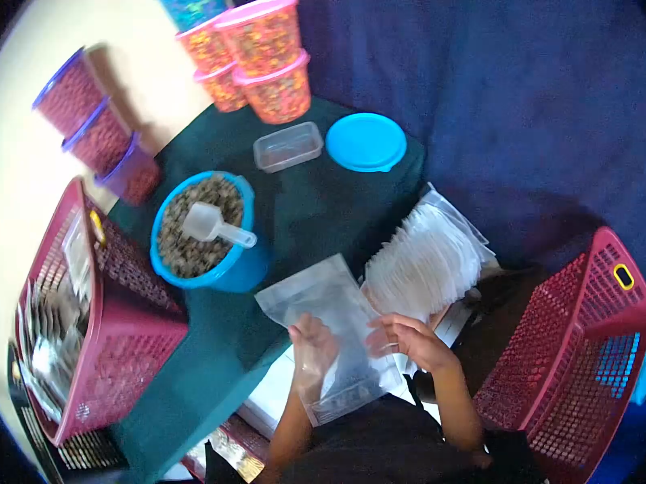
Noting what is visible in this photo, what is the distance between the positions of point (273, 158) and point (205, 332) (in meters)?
0.463

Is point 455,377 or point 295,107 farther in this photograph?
point 295,107

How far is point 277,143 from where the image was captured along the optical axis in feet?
2.068

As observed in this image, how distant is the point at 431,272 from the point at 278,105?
59.5 centimetres

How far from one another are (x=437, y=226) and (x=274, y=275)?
1.340ft

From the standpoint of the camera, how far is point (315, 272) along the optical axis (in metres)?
0.357

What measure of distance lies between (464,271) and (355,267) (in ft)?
0.890

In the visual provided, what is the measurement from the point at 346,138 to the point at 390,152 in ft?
0.383

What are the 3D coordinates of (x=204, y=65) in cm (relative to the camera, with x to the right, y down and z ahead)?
(-37.5, -53.8, 55.5)

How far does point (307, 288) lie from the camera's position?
34.4cm

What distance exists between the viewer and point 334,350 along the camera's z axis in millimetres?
311

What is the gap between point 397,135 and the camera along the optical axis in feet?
1.910

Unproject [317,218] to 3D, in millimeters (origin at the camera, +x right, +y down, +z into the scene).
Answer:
(-13, -54, 570)

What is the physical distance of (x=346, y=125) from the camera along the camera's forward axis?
0.607m

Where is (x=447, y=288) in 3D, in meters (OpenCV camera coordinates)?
(0.292, 0.112, 0.527)

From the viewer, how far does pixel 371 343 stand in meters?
0.311

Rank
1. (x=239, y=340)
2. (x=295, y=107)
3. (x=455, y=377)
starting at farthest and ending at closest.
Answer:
(x=295, y=107) → (x=239, y=340) → (x=455, y=377)

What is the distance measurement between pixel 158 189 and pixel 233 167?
0.820ft

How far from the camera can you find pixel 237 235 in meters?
0.344

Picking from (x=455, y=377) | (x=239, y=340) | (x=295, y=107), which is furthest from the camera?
(x=295, y=107)

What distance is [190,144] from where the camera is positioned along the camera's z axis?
2.404 ft
